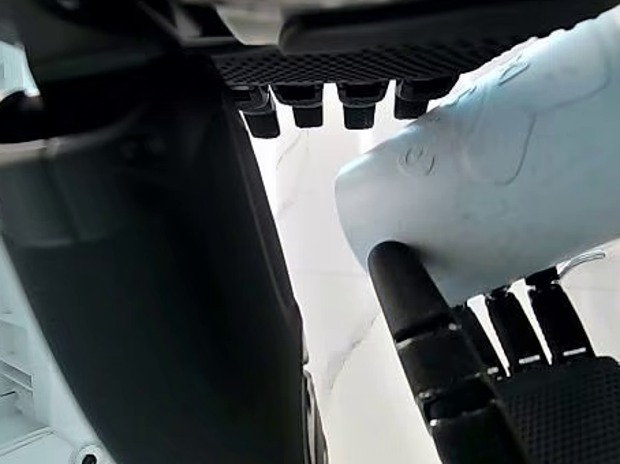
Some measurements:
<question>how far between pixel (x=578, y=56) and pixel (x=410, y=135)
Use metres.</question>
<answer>0.055</answer>
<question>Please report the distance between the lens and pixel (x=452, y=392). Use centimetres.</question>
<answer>9.4</answer>
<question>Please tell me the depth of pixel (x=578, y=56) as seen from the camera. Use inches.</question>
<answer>4.6</answer>
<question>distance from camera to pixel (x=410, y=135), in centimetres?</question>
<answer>14.4</answer>
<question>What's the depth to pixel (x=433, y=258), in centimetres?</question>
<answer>14.4</answer>
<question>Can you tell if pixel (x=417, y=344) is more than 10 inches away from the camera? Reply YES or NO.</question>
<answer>NO</answer>
